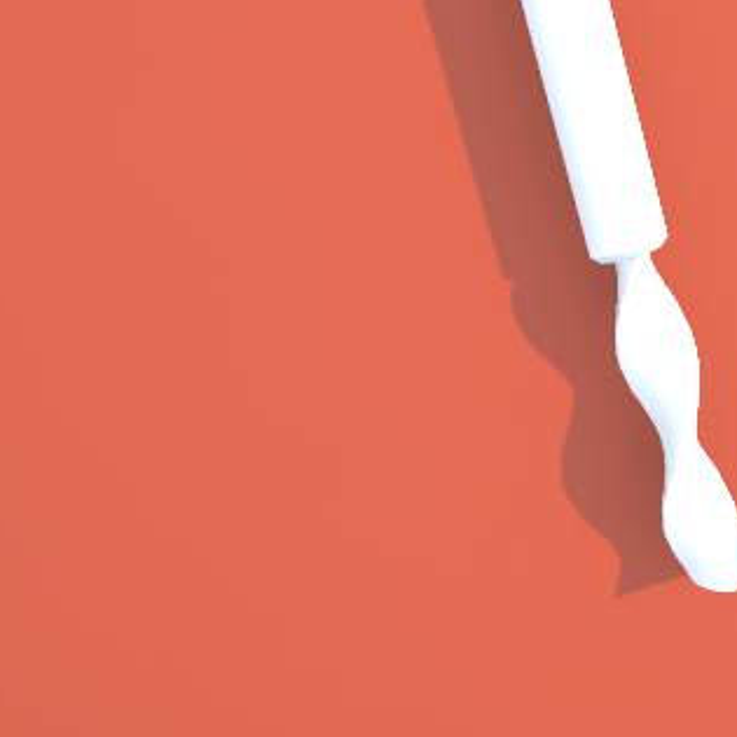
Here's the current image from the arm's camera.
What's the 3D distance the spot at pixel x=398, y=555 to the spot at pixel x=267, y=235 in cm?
4.8cm.

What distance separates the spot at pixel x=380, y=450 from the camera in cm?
15.4cm.

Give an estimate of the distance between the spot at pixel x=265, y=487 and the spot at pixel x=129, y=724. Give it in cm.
4.1cm.

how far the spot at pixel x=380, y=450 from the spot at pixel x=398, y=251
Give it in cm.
2.7cm.

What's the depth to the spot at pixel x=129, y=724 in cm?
15.8cm.

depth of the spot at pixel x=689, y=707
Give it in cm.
16.2cm.

